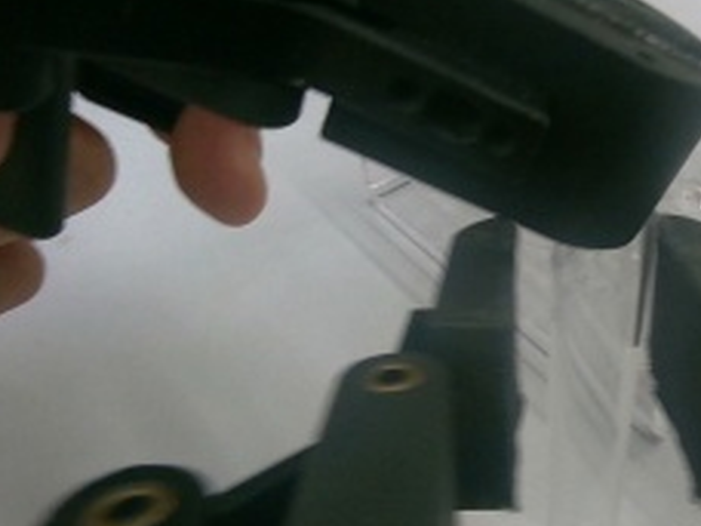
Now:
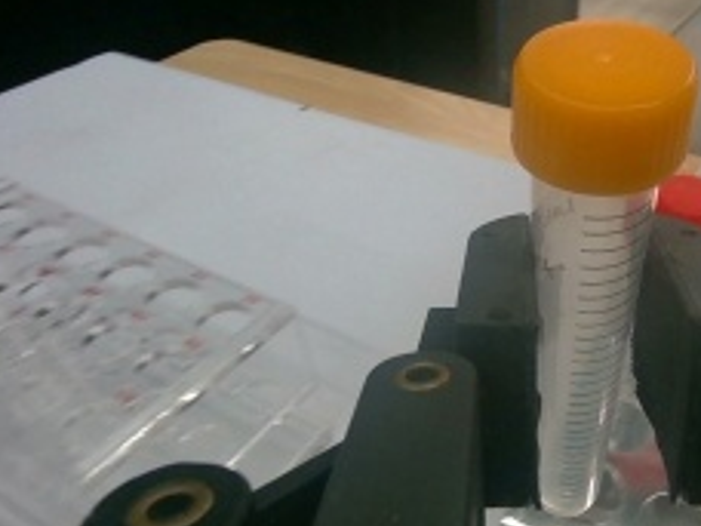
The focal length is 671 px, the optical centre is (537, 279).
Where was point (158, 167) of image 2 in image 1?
hidden
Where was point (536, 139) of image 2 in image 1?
moved
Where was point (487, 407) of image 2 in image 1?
on the gripper
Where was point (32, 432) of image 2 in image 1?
hidden
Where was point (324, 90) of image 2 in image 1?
out of view
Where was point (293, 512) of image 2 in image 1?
on the gripper
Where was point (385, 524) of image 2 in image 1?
on the gripper
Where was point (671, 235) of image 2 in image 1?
on the gripper
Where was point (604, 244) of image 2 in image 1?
moved
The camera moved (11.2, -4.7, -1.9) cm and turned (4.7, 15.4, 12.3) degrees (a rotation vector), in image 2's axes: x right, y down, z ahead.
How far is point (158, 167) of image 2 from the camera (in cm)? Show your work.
Match in image 1: hidden, so can't triangulate
Estimated depth: about 41.3 cm
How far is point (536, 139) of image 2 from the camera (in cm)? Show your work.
Match in image 1: it moved, so can't triangulate
Estimated depth: about 7.1 cm
